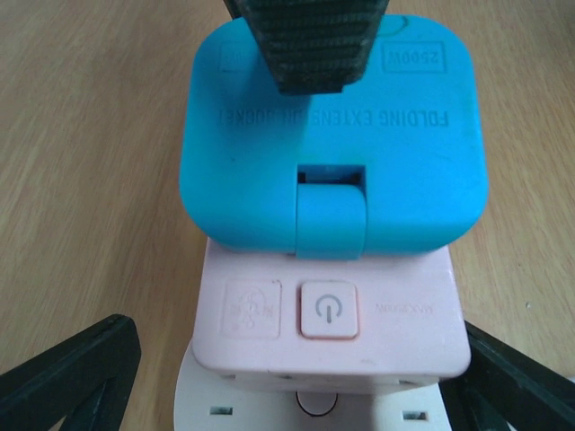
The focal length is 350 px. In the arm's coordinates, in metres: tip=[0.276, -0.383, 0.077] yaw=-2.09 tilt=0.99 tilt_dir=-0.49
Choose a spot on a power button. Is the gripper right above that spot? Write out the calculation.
Power button: at (328, 301)
Where the gripper would land: (286, 337)
Gap right in the picture ≈ 0.009 m
Gap up in the picture ≈ 0.003 m
Picture right, in the arm's axes = (cos(yaw), sin(yaw)) = (cos(-2.09), sin(-2.09)) = (-0.496, -0.868)
Picture up, in the arm's axes = (-sin(yaw), cos(yaw)) = (0.868, -0.496)
Move = gap right × picture right + gap up × picture up = 0.009 × (-0.496, -0.868) + 0.003 × (0.868, -0.496) = (-0.002, -0.009) m
New position = tip + move = (0.276, -0.383) + (-0.002, -0.009) = (0.274, -0.392) m
Distance to move = √((-0.002)² + (-0.009)²) = 0.009 m
Lined up (within 0.02 m)? 0.009 < 0.02, so yes
